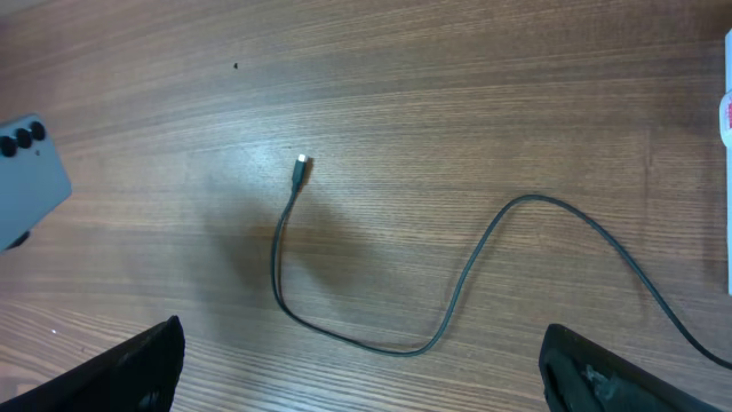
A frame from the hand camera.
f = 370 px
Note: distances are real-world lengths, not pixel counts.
The estimated distance from the point at (658,340) to the point at (49,89) is 85.5 centimeters.
Comparing the point at (31,343) with the point at (121,349), the nearer to the camera is the point at (121,349).
Out of the point at (90,266) and the point at (49,89), closest to the camera is the point at (90,266).
The point at (31,343) and the point at (633,219) are 76.2 centimeters apart.
Looking through the camera, the point at (658,340) is about 27.6 centimeters away.
Along the camera's viewing axis, the point at (397,388) is 34.0 centimeters out.
The point at (633,219) sits 29.2 centimeters from the camera.
